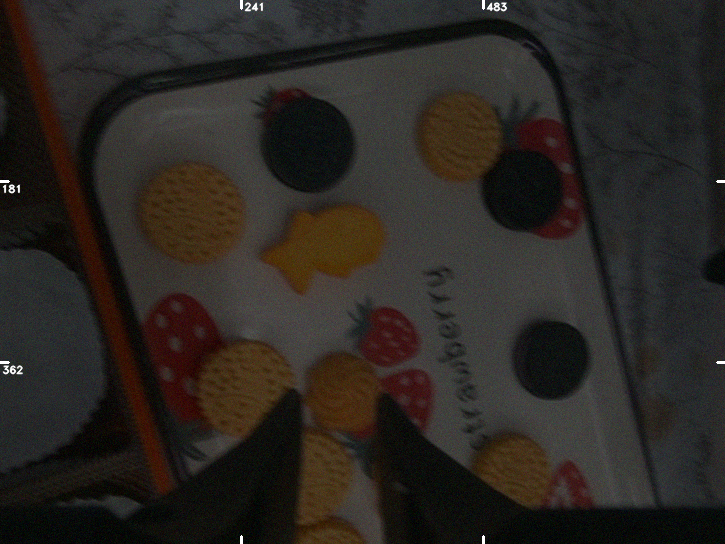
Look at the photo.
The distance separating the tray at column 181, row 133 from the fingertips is 190 mm.
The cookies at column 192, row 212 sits 160 mm from the gripper's fingertips.
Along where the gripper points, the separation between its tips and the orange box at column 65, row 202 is 96 mm.
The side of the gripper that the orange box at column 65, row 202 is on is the left.
